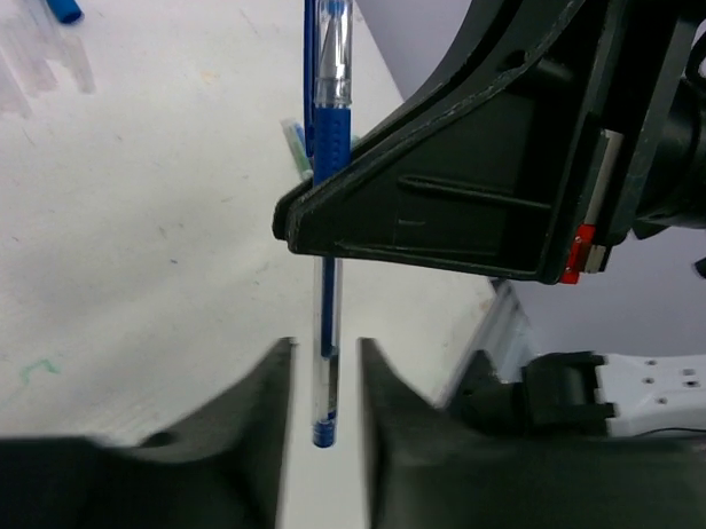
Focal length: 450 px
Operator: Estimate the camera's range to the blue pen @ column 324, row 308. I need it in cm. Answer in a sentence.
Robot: Seen from the camera, the blue pen @ column 324, row 308 lies at a depth of 14 cm.
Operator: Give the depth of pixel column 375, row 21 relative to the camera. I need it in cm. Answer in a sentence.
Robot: Pixel column 375, row 21 appears at a camera distance of 67 cm.
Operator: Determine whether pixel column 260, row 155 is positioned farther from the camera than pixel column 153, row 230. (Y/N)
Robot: Y.
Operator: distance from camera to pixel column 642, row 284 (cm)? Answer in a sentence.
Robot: Measured from the camera, pixel column 642, row 284 is 63 cm away.
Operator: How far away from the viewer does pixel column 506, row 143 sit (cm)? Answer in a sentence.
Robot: The range from the camera to pixel column 506, row 143 is 13 cm.
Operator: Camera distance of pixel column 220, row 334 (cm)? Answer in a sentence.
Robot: Along the camera's viewing axis, pixel column 220, row 334 is 30 cm out.
